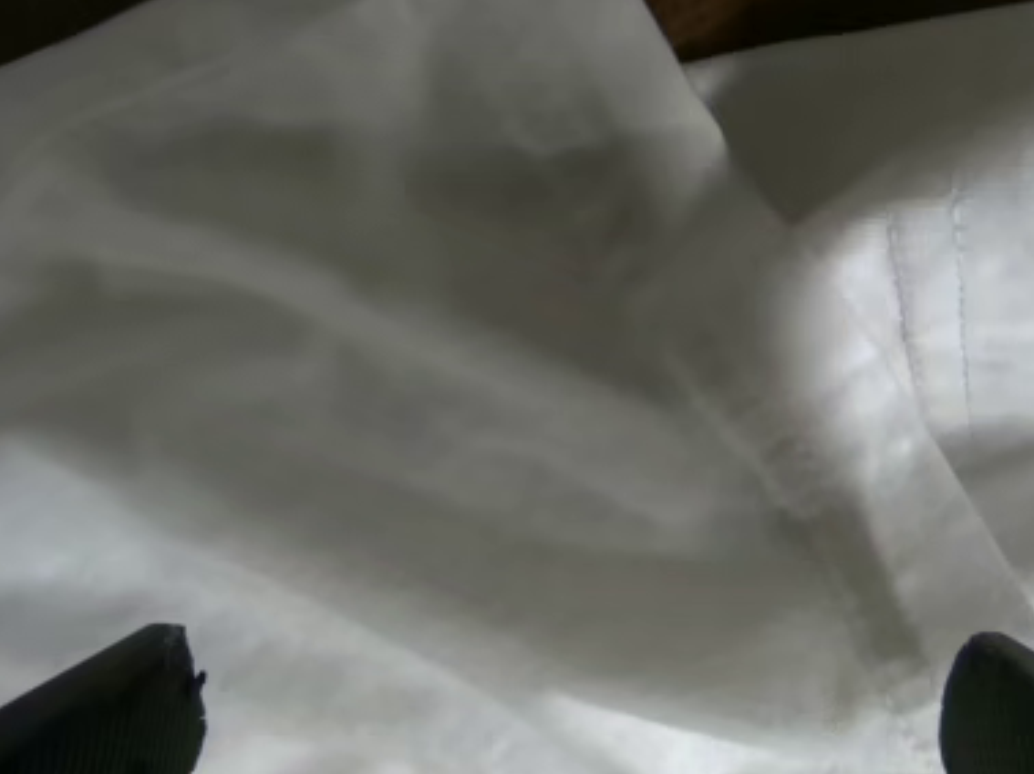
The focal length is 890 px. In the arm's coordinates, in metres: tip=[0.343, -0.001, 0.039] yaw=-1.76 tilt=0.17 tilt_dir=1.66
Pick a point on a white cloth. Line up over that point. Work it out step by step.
White cloth: pixel (504, 365)
Going straight down, the gripper lands at: (625, 433)
Gap right in the picture: about -0.018 m
Gap up in the picture: about 0.011 m
Picture right, in the arm's axes = (cos(yaw), sin(yaw)) = (cos(-1.76), sin(-1.76)) = (-0.188, -0.982)
Picture up, in the arm's axes = (-sin(yaw), cos(yaw)) = (0.982, -0.188)
Move = gap right * picture right + gap up * picture up = -0.018 * (-0.188, -0.982) + 0.011 * (0.982, -0.188) = (0.014, 0.016) m
New position = tip + move = (0.343, -0.001) + (0.014, 0.016) = (0.357, 0.015) m
Distance to move = sqrt(0.014^2 + 0.016^2) = 0.021 m
Lined up to begin with (within 0.02 m)? 0.021 >= 0.02, so no
